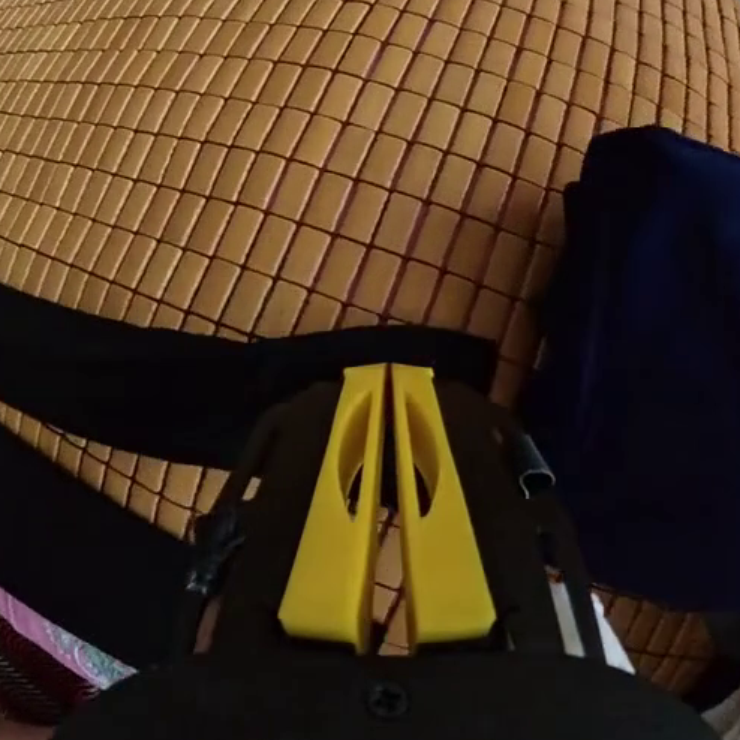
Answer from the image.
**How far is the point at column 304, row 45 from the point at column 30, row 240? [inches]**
9.1 inches.

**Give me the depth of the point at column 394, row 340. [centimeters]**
21.4 centimeters.

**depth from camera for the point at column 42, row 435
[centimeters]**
23.0 centimeters.

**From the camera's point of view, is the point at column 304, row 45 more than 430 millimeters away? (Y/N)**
N.

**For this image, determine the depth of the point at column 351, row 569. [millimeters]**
66 millimeters.

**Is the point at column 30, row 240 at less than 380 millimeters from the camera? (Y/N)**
Y.

